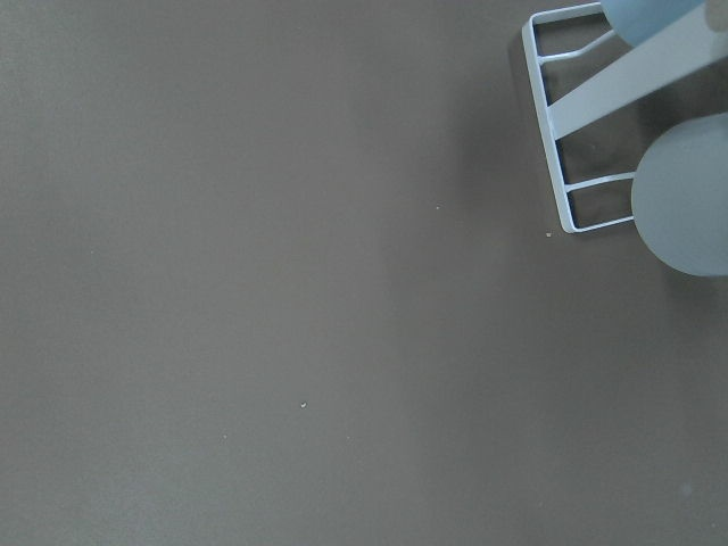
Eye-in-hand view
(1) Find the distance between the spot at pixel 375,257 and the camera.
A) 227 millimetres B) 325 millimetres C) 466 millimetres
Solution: B)
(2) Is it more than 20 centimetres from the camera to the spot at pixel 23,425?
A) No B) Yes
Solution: B)
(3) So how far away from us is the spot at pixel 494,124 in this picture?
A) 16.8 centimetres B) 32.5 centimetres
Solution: B)
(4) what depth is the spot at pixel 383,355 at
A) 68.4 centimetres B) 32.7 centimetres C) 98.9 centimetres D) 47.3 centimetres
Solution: B)
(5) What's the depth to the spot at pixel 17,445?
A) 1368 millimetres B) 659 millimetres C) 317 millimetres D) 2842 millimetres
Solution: C)
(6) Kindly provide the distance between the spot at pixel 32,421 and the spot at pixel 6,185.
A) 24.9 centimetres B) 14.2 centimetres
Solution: B)
